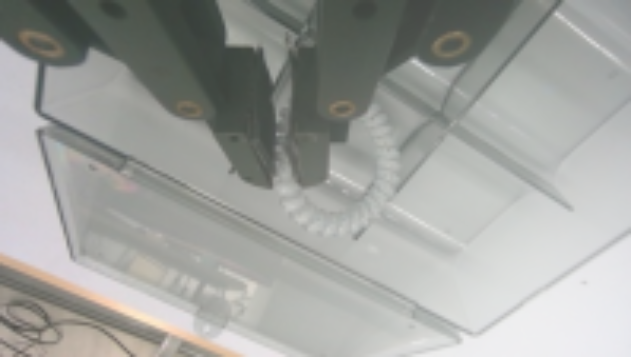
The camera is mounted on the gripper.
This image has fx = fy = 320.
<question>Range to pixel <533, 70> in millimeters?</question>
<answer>122</answer>
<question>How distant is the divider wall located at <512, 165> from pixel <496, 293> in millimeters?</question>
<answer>54</answer>
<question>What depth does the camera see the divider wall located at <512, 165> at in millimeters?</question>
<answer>119</answer>
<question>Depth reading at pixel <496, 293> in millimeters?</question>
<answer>133</answer>
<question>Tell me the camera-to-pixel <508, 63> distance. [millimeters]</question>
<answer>99</answer>
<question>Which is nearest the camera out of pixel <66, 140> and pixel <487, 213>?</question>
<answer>pixel <66, 140></answer>
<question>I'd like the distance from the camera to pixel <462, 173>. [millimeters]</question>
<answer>144</answer>
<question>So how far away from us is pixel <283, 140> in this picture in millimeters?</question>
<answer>106</answer>
